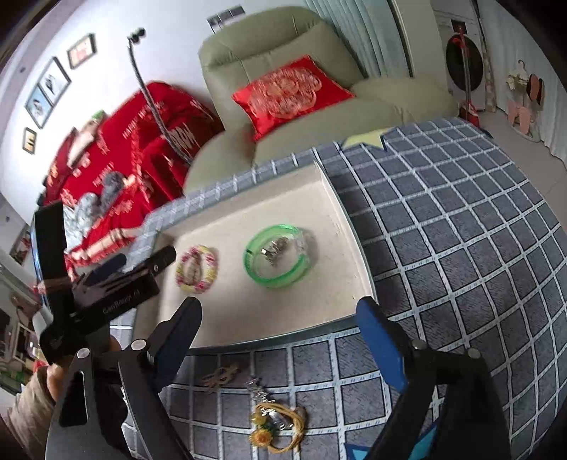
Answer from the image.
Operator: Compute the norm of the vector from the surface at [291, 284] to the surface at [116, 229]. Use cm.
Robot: 115.2 centimetres
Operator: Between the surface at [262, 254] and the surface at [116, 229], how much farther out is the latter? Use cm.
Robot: 69.4 centimetres
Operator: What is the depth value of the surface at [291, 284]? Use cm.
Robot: 22.1 centimetres
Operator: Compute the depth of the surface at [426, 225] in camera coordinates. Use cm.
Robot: 19.6 centimetres
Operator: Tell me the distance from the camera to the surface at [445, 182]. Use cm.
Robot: 21.3 centimetres
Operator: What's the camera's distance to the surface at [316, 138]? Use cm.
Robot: 57.3 centimetres
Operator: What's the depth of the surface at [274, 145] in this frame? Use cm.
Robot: 65.5 centimetres
